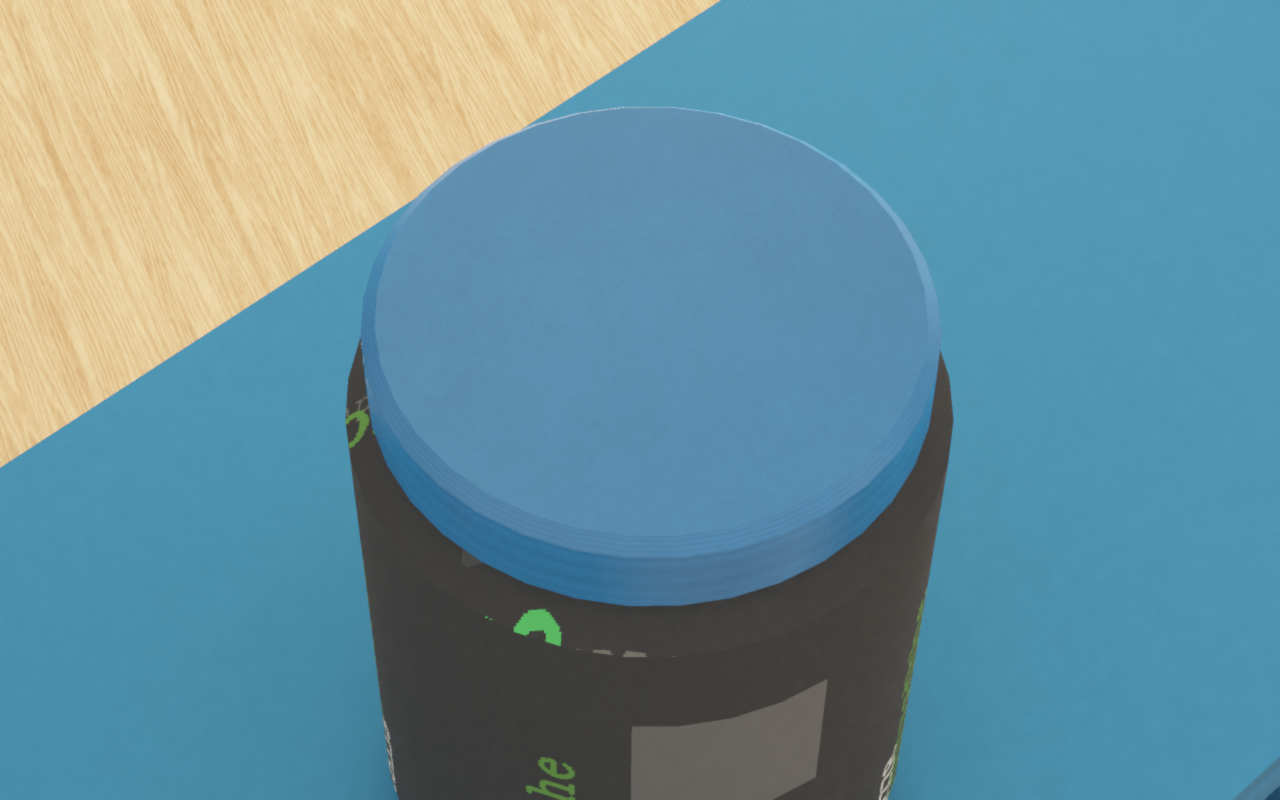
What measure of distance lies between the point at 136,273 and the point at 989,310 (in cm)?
223.4

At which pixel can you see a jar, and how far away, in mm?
[647, 467], 351 mm

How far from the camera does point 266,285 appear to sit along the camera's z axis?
2.67m

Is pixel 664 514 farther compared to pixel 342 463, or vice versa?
pixel 342 463

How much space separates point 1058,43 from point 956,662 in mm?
151

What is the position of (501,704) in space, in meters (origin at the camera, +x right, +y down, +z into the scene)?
(-0.019, 0.042, 0.377)

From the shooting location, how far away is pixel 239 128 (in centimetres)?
279.2

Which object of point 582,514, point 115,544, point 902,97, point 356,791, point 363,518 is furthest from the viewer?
point 902,97

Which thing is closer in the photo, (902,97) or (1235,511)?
(1235,511)

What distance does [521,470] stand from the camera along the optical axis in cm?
35.1

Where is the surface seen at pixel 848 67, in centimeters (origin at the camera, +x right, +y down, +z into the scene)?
(4.2, -6.7, 55.1)

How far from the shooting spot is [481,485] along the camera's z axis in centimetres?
34.9

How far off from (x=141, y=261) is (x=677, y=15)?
0.63m

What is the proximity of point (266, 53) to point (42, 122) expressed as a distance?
24.2 centimetres

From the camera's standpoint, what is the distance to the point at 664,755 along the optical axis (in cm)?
37.8

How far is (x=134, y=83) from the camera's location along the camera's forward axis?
2829 millimetres

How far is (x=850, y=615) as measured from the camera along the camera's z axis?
1.205ft

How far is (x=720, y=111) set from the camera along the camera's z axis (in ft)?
1.78
